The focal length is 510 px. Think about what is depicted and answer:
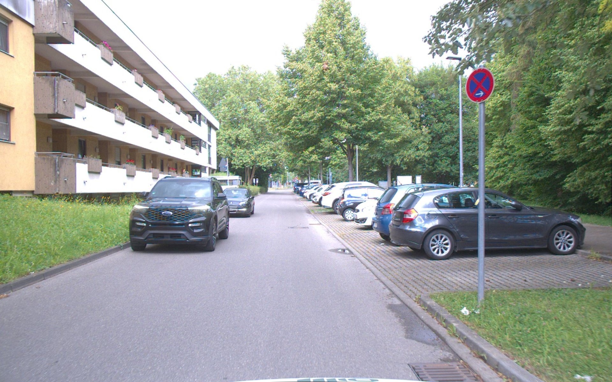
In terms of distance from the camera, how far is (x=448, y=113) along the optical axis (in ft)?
211

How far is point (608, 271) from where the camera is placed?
28.6ft

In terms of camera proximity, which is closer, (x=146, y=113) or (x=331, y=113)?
(x=331, y=113)

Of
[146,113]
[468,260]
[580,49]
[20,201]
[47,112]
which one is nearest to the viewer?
[580,49]

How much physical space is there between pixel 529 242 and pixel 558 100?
283 inches

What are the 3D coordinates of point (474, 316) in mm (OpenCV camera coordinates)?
(1812, 1361, 5698)

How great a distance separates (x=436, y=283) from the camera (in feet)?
26.7

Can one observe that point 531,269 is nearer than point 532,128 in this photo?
Yes

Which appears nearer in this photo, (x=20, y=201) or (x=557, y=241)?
(x=557, y=241)

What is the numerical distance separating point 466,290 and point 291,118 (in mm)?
23871

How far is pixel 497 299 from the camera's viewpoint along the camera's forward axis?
621 cm

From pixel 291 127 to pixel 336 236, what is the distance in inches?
543

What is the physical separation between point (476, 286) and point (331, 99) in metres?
21.6

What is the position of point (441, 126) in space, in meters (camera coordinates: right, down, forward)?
(15.14, -6.77, 59.67)

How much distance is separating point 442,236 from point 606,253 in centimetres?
315

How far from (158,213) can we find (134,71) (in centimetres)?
2719

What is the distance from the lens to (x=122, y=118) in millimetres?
28322

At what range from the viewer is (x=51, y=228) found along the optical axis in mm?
11499

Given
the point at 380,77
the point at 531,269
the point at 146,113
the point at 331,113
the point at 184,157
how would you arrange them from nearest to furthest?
1. the point at 531,269
2. the point at 331,113
3. the point at 380,77
4. the point at 146,113
5. the point at 184,157

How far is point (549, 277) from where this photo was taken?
8264 millimetres

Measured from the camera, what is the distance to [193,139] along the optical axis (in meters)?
58.4

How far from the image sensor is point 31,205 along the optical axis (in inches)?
583

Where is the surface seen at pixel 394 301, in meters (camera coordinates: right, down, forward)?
(1.17, 1.51, 7.20)
